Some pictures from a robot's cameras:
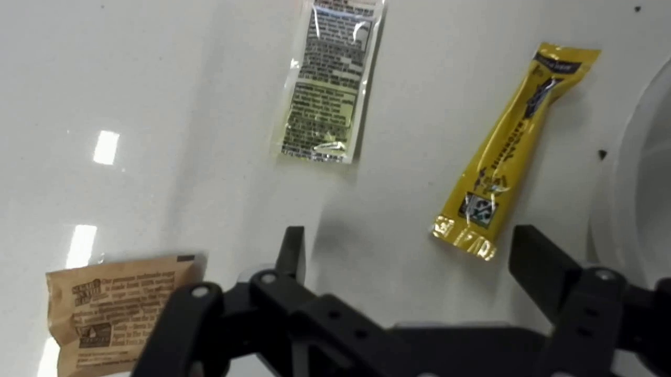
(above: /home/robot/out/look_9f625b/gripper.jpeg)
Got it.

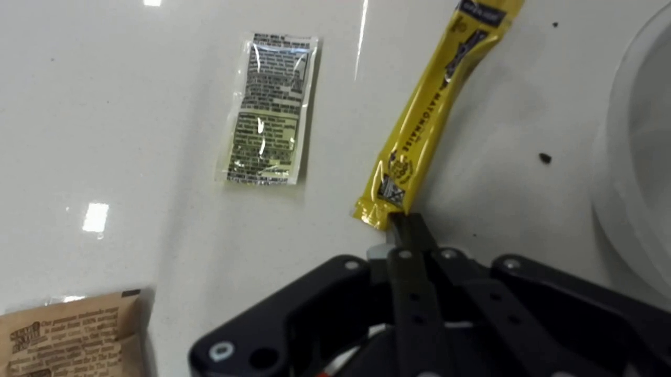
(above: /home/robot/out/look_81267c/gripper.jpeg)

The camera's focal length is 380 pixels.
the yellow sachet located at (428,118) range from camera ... 148 mm
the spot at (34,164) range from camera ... 172 mm
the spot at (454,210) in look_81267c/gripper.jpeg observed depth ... 178 mm
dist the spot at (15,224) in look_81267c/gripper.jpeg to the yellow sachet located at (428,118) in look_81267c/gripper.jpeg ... 179 mm
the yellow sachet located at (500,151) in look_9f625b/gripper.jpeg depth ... 169 mm
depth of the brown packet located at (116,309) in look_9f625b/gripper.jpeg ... 158 mm
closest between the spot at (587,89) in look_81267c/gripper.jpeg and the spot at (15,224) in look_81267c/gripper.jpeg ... the spot at (15,224) in look_81267c/gripper.jpeg
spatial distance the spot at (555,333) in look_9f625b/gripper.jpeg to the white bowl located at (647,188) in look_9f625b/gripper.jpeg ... 140 mm
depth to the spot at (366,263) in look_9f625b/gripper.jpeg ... 172 mm
